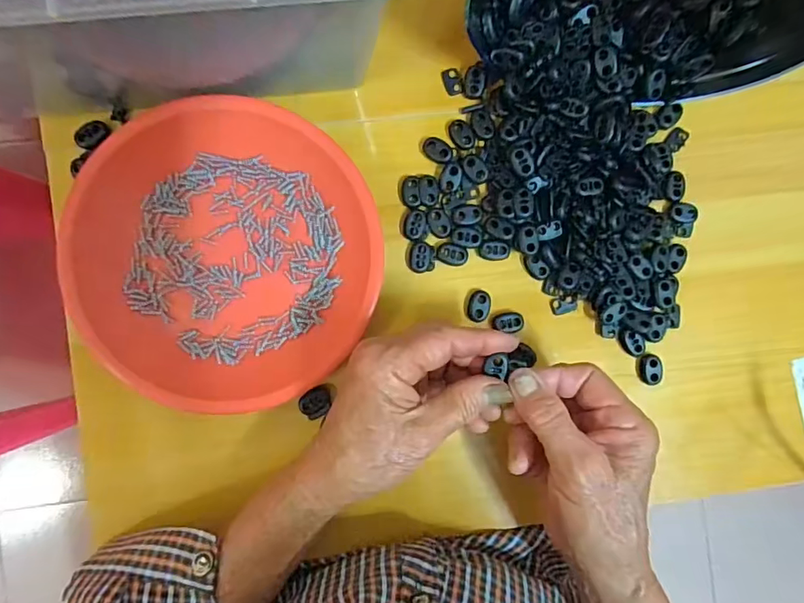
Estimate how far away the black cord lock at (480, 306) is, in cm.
33.9
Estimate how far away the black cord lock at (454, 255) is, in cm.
33.7
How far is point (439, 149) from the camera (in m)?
0.333
